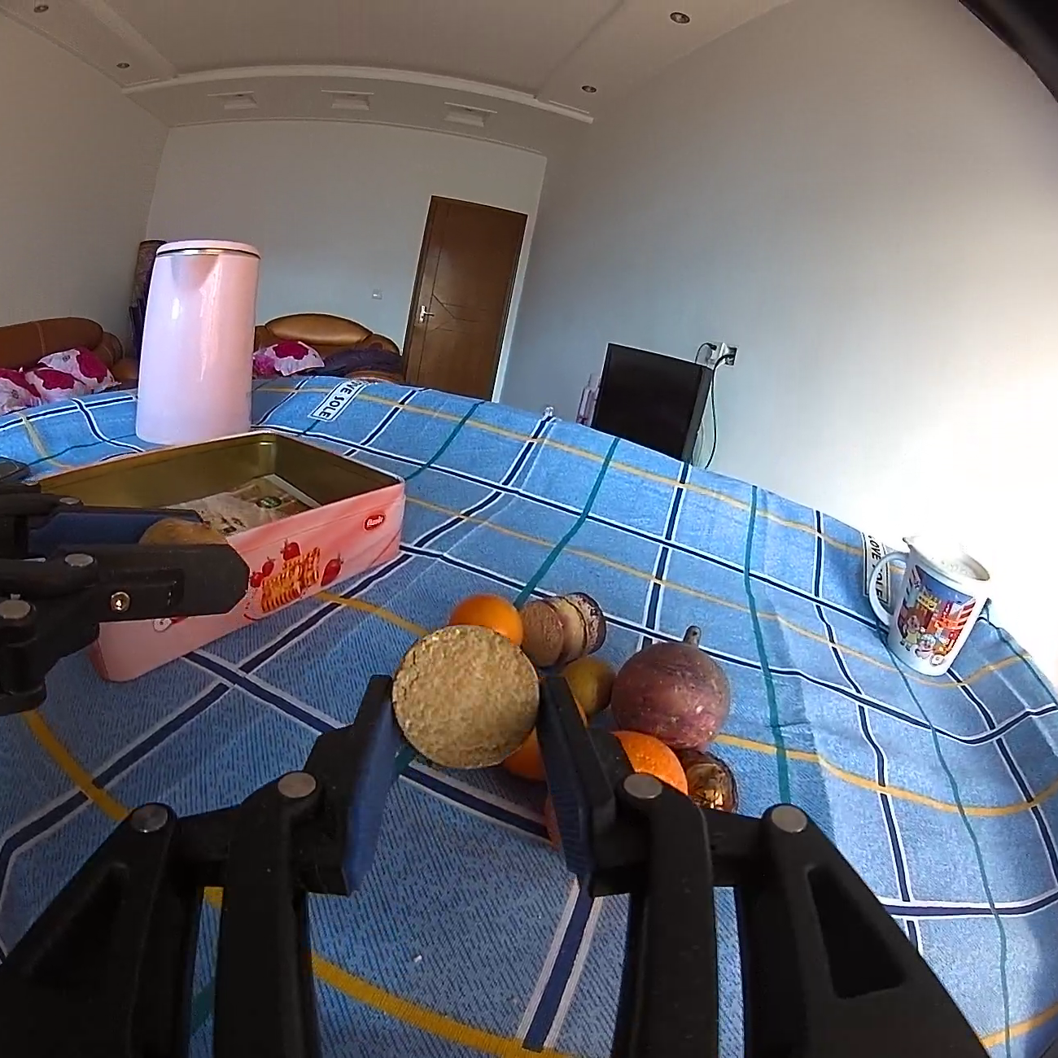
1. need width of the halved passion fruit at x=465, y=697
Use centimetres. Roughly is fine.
approx. 3 centimetres
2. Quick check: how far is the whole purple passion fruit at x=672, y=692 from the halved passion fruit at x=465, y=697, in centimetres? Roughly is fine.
approx. 10 centimetres
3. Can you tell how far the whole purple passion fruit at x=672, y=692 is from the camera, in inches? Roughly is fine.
approx. 7 inches
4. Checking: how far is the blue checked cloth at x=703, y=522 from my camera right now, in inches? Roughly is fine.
approx. 17 inches
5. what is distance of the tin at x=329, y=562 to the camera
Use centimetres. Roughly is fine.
approx. 26 centimetres
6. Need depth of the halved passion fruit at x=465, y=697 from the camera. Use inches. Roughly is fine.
approx. 4 inches
